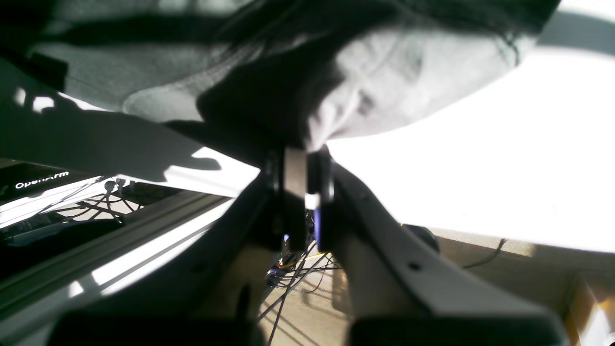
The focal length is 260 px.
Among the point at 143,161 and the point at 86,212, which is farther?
the point at 86,212

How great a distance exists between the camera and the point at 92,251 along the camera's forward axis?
0.22 metres

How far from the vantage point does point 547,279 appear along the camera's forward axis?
0.80m

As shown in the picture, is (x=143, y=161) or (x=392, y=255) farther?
(x=143, y=161)

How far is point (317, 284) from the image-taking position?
3.898 ft

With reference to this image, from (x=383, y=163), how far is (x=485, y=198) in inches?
2.09

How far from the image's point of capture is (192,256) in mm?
62

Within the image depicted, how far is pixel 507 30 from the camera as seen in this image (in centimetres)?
10.5

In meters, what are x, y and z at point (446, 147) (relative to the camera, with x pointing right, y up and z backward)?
(0.070, 0.013, -0.134)

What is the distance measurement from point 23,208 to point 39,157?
636 millimetres

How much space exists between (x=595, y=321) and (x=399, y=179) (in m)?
0.94

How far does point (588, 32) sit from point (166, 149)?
0.871ft

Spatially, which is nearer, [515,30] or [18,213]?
[515,30]

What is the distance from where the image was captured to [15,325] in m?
0.17

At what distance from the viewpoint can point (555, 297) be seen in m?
0.80

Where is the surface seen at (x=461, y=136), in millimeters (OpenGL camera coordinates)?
(76, 18, -130)

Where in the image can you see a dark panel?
(33, 185)

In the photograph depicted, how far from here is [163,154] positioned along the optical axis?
0.752 feet
